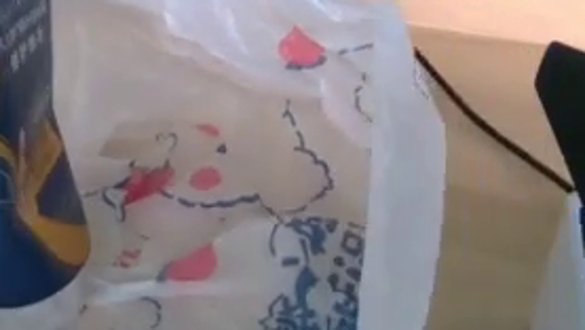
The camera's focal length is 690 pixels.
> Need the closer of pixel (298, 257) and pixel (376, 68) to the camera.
pixel (376, 68)
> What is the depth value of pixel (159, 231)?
13.0in
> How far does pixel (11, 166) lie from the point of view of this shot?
9.1in
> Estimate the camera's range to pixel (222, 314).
11.4in
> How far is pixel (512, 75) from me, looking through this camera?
19.7in
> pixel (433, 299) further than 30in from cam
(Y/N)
N
